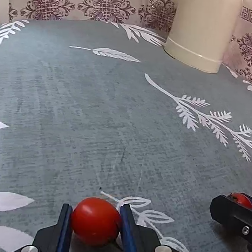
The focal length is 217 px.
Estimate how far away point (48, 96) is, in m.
0.219
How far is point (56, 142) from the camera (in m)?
0.178
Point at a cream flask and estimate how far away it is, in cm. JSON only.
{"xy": [207, 11], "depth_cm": 27.5}
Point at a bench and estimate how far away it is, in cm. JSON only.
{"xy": [62, 110], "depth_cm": 20.7}
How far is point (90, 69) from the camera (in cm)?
26.8
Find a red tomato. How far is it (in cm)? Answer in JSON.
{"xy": [96, 220], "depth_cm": 10.6}
